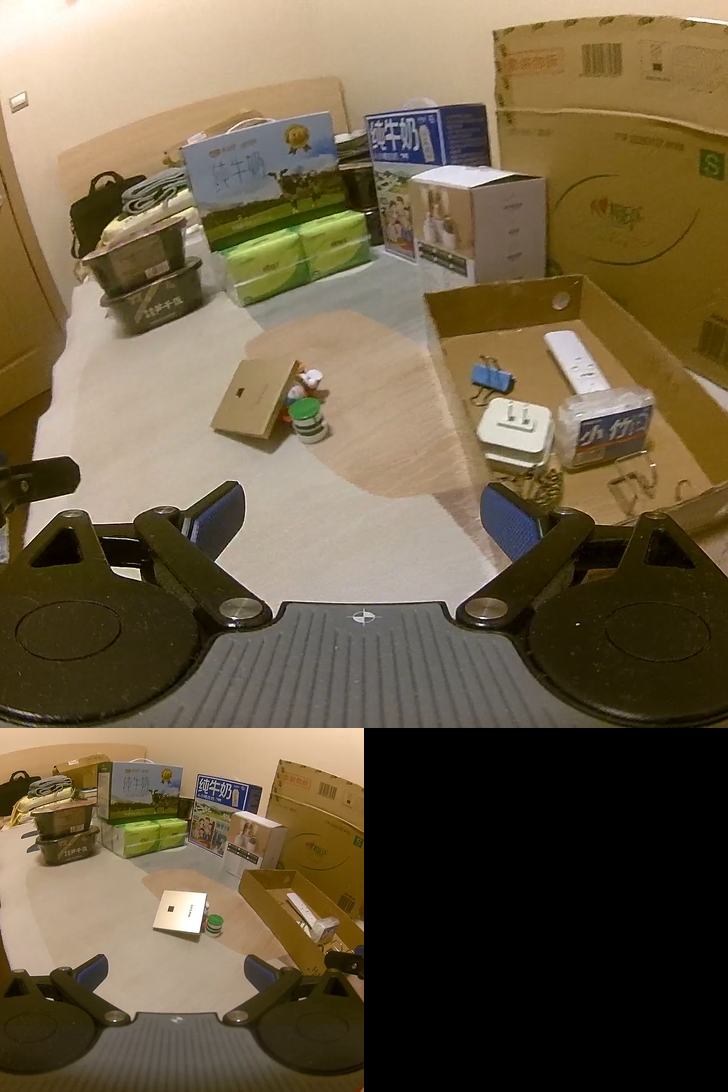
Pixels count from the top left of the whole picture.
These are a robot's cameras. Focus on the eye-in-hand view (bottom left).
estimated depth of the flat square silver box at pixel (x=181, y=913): 15.2 inches
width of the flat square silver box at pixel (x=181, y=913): 3.4 inches
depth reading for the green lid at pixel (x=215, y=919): 15.1 inches
